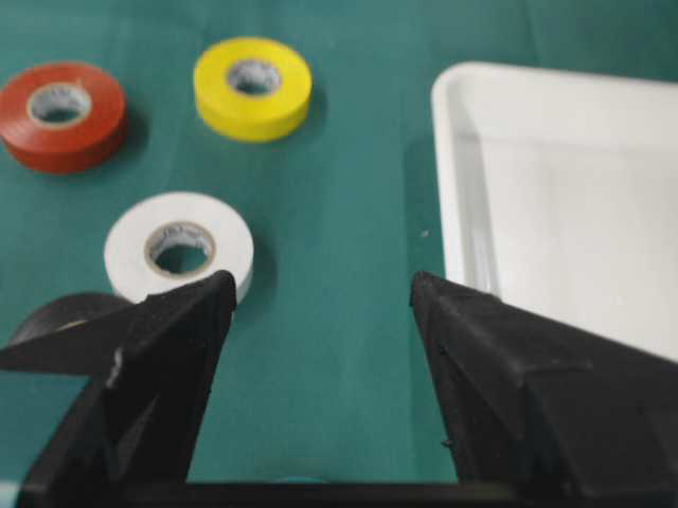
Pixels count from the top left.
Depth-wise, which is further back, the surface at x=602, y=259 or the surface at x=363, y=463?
The surface at x=602, y=259.
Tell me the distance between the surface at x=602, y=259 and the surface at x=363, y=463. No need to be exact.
19cm.
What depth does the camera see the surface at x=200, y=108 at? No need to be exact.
43cm.
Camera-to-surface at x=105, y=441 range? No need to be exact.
8cm.
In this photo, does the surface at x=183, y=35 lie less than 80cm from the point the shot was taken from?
Yes.
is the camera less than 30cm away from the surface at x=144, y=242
No.
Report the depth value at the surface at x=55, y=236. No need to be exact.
38cm.
